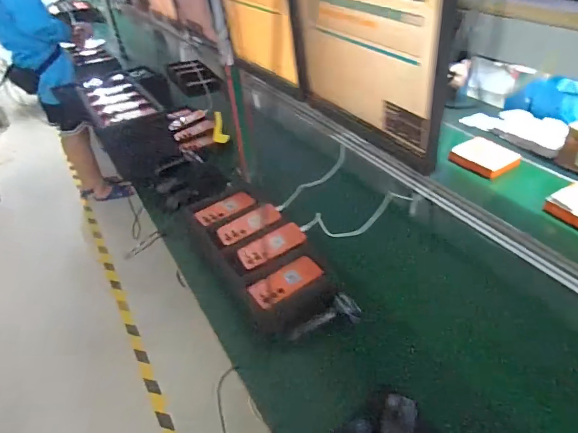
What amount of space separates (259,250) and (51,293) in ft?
4.03

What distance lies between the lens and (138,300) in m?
1.79

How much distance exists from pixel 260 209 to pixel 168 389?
1044 millimetres

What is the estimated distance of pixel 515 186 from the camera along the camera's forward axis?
1324 millimetres

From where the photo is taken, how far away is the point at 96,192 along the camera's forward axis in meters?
2.50

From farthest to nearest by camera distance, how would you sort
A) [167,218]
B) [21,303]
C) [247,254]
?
[21,303], [167,218], [247,254]

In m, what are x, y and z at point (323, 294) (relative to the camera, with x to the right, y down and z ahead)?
(0.082, 0.177, 0.862)

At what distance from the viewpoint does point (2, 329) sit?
163.4cm

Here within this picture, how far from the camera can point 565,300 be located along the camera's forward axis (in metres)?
0.96

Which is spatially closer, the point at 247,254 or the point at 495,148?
the point at 247,254

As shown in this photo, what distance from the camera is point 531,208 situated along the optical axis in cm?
129.7

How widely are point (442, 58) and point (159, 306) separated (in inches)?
62.87

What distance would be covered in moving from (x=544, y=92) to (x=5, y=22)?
246.6 centimetres

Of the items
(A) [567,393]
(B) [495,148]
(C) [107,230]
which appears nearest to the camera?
(A) [567,393]

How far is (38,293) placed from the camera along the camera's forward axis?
1728 mm

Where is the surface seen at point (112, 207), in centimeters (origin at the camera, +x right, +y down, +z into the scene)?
(-95.9, -5.1, 220.0)

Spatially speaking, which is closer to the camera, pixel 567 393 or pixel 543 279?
pixel 567 393

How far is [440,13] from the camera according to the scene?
45.0 centimetres

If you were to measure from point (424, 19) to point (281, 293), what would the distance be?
0.63m

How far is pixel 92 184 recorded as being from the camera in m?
2.49

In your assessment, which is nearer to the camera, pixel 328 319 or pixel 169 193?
pixel 328 319

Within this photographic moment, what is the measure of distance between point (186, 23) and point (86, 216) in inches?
66.45

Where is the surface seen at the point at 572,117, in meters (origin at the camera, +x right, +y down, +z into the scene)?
(1.184, -0.414, 1.445)
